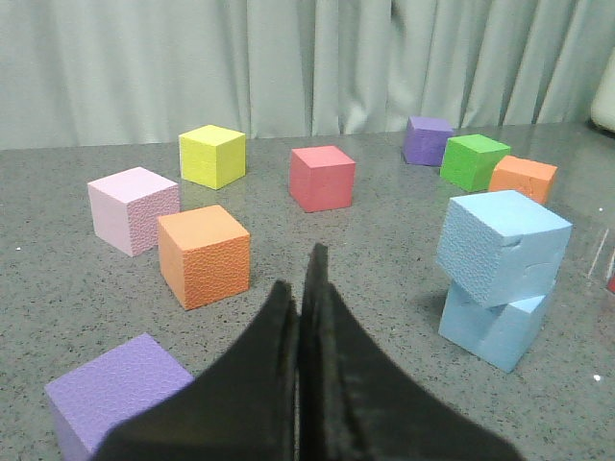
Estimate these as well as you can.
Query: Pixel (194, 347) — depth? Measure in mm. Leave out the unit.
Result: 358
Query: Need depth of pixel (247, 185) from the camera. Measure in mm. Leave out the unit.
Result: 621
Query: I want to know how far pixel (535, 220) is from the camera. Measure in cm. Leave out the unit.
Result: 33.1
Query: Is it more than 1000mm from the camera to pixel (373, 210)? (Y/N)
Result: N
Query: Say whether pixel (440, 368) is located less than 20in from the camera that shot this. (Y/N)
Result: Y
